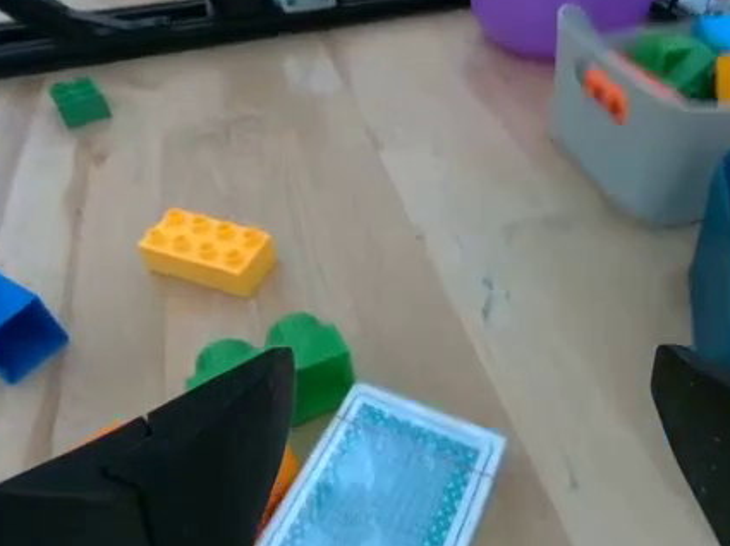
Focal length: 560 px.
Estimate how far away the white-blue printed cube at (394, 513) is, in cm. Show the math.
Actual size ≈ 6.6 cm
Opposite edges: (297, 477), (471, 542)
Size in pixels = √((471 − 297)² + (542 − 477)²) = 186 px
Depth = focal length × actual size / size in pixels = 560 × 6.6 / 186 = 19.9 cm
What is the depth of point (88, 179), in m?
0.362
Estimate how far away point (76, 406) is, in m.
0.245
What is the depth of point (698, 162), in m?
0.280
